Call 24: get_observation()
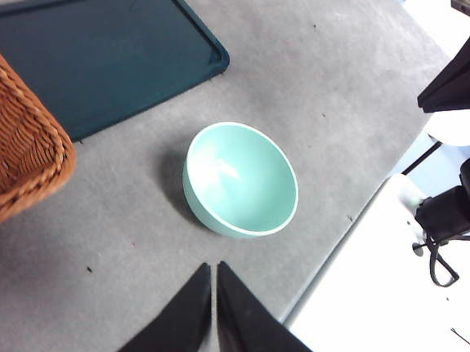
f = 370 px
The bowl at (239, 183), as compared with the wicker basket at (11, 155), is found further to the right in the image.
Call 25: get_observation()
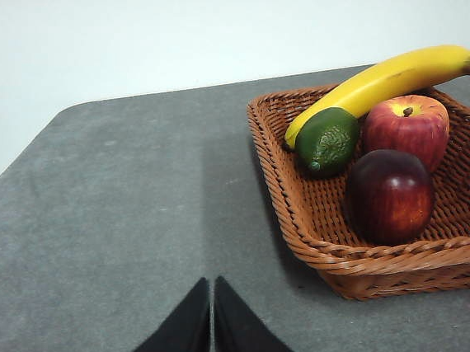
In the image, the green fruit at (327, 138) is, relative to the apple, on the left.
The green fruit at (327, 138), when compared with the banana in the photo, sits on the left.
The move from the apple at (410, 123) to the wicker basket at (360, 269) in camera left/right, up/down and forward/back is 8 cm to the left, 10 cm down and 10 cm back.
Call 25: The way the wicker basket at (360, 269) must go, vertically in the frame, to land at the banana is up.
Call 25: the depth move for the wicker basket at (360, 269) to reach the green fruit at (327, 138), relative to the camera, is farther
